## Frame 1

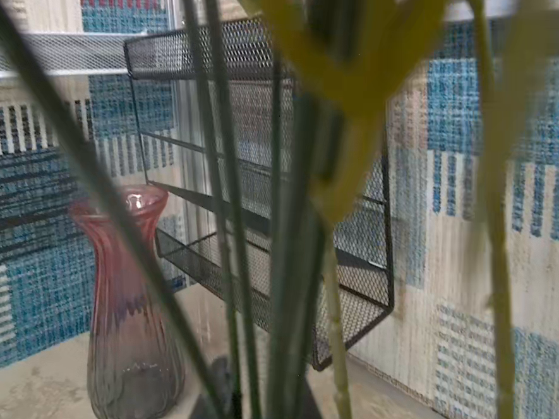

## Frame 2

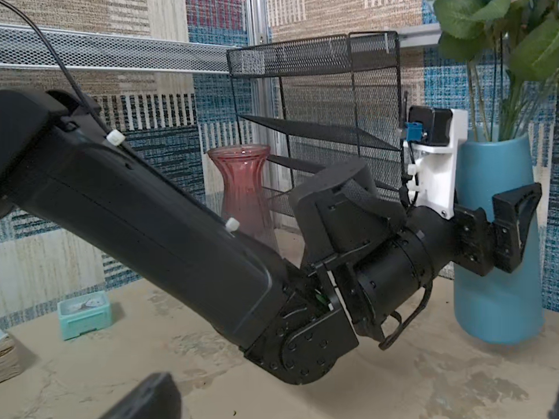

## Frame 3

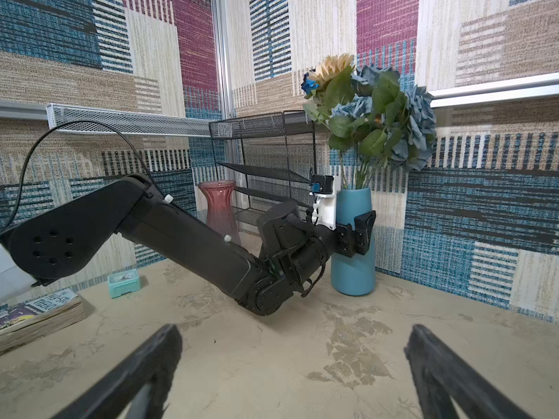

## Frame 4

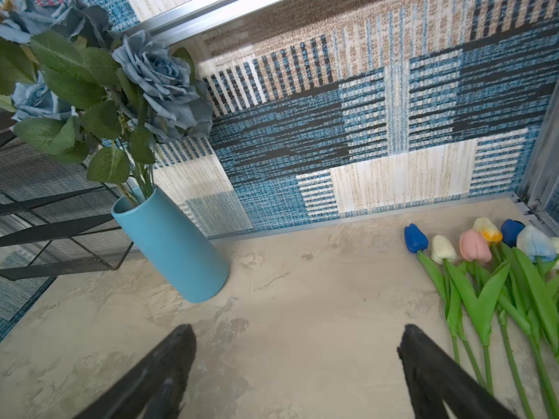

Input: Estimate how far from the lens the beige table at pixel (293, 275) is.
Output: 17.3 inches
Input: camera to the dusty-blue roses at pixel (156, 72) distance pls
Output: 10.4 inches
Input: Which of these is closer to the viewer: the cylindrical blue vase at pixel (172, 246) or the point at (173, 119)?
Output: The point at (173, 119)
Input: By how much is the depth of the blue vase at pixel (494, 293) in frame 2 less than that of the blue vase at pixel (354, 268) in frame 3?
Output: 3.9 inches
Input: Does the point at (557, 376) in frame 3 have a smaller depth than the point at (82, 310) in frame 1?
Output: Yes
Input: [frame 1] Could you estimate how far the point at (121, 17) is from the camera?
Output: 24.5 inches
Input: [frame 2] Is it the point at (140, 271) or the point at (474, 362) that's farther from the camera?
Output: The point at (474, 362)
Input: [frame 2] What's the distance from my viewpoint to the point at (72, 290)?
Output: 31.3 inches
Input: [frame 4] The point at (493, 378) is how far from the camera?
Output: 9.8 inches
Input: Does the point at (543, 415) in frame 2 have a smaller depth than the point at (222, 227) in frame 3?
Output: Yes
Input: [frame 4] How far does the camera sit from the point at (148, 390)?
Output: 2.8 inches
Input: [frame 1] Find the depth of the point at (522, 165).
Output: 15.1 inches
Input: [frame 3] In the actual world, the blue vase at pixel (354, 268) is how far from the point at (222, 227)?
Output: 13.9 inches
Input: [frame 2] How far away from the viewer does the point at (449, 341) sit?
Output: 18.8 inches
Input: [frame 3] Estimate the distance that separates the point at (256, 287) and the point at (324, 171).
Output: 17.1 inches
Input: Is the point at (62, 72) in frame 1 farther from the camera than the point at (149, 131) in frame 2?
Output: No
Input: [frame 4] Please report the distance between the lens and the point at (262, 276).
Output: 18.3 inches
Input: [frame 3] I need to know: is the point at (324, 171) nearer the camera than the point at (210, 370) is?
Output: No
